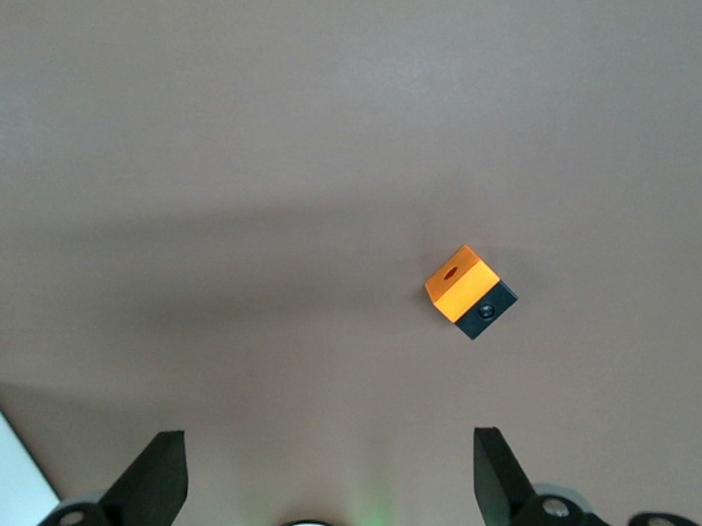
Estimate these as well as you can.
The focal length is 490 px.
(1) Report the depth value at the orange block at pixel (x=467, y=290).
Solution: Maybe 53.0 centimetres.
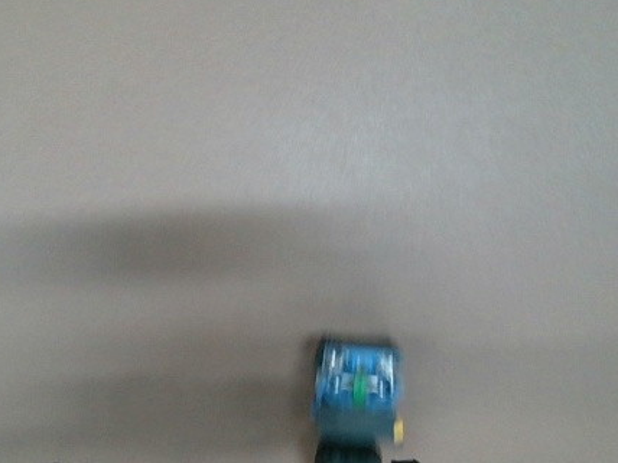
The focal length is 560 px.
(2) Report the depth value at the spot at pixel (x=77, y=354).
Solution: Maybe 24.8 centimetres.
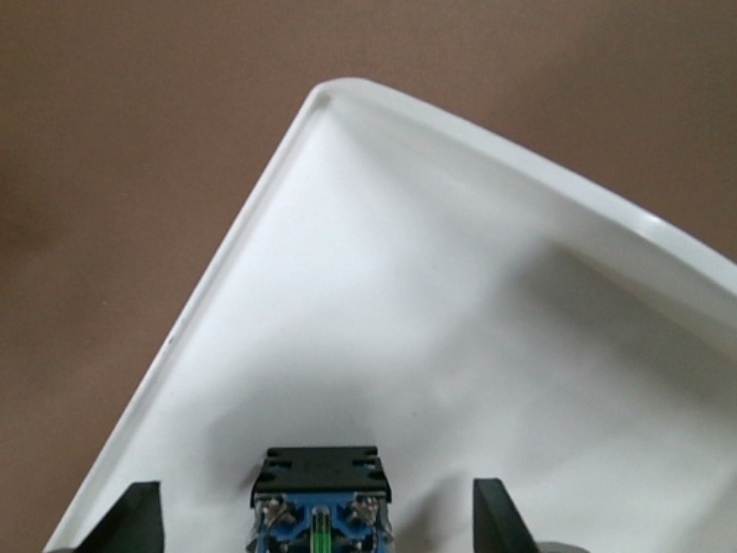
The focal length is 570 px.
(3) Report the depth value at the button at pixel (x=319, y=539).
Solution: Maybe 13.8 centimetres.
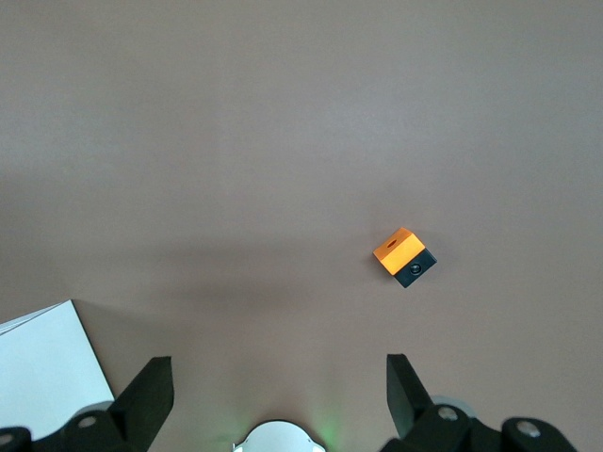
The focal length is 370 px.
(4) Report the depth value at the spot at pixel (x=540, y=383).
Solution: Maybe 70.1 centimetres.
